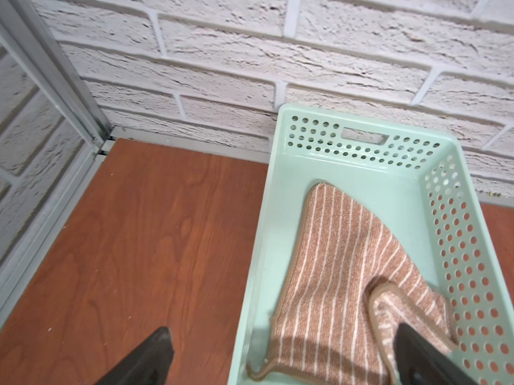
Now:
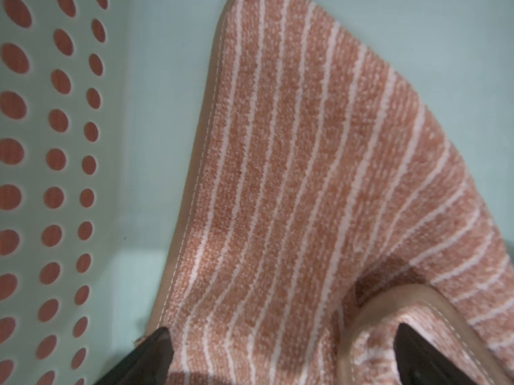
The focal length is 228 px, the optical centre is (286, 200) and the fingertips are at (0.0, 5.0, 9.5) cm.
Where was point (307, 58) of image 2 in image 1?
[343, 207]
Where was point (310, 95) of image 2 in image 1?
[345, 218]
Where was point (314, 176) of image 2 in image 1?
[350, 242]
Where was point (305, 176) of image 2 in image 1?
[346, 243]
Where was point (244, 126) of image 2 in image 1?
[318, 227]
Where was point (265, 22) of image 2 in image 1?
[326, 195]
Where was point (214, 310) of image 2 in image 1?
[313, 296]
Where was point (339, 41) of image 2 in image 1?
[354, 203]
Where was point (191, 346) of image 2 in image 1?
[301, 315]
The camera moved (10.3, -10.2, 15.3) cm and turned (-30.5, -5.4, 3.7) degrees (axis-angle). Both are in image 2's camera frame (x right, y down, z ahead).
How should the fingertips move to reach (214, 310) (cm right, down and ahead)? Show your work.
Same point in image 1: (313, 296)
Lens distortion: small
Without the rotation = (313, 296) rotated by (30.5, 5.4, -3.7) degrees = (335, 167)
Disparity in y = 167 − 310 = -143 px
Pixels from centre = 167 − 200 = -33 px
Depth = (focal length × move down − pixels from centre × move ahead) ÷ disparity = (228 × (-10.2) − (-33) × 15.3) ÷ (-143) = (-2325.6 − (-504.9)) ÷ (-143) = -1820.7 ÷ (-143) = 12.7 cm
Right of the camera ≈ -4.0 cm
Down from the camera ≈ 5.7 cm
Offset = (right, down, depth) − fingertips = (-4.0, 5.7, 12.7) − (0.0, 5.0, 9.5) = (-4.0, 0.7, 3.2) cm
Between the fingers? no
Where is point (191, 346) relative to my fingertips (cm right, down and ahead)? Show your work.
Same point in image 1: (301, 315)
Lens distortion: small
Without the rotation = (301, 315) rotated by (30.5, 5.4, -3.7) degrees = (323, 184)
Disparity in y = 184 − 346 = -162 px
Pixels from centre = 184 − 200 = -16 px
Depth = (focal length × move down − pixels from centre × move ahead) ÷ disparity = (228 × (-10.2) − (-16) × 15.3) ÷ (-162) = (-2325.6 − (-244.8)) ÷ (-162) = -2080.8 ÷ (-162) = 12.8 cm
Right of the camera ≈ -5.3 cm
Down from the camera ≈ 7.7 cm
Offset = (right, down, depth) − fingertips = (-5.3, 7.7, 12.8) − (0.0, 5.0, 9.5) = (-5.3, 2.7, 3.3) cm
Between the fingers? no
